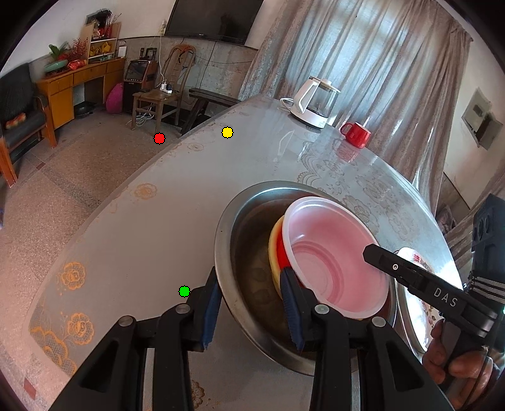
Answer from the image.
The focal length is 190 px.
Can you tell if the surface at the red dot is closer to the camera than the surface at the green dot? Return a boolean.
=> False
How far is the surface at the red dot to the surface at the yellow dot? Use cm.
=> 169.7 centimeters.
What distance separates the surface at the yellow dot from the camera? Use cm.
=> 34.0 centimeters.
